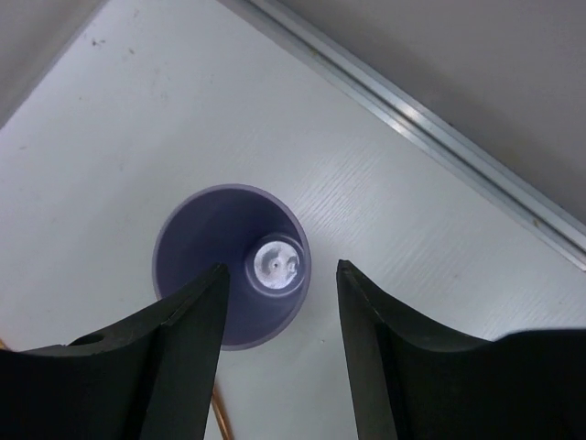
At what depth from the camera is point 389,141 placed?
1.036ft

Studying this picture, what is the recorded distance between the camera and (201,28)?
0.359 meters

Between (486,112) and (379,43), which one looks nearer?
(486,112)

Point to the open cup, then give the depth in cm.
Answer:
[211, 248], 24.4 cm

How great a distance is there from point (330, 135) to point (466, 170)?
0.395ft

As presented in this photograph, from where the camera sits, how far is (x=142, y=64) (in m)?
0.364

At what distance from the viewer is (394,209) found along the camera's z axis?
0.307 m

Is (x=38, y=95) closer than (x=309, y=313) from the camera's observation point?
No

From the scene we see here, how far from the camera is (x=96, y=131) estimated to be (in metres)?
0.362

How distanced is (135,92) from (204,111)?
0.258 ft

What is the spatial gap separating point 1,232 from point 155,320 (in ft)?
1.255

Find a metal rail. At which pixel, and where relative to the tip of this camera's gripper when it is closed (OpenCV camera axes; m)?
(439, 148), offset (0.130, -0.083, 0.162)

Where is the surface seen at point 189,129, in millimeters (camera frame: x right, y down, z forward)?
(-101, -89, 346)

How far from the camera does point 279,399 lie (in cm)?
30.1

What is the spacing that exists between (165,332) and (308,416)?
259 mm

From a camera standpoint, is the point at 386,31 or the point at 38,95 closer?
the point at 386,31

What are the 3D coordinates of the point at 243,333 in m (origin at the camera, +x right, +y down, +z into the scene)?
(-0.029, 0.062, 0.203)

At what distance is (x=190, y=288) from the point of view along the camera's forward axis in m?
0.112

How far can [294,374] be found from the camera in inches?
11.88
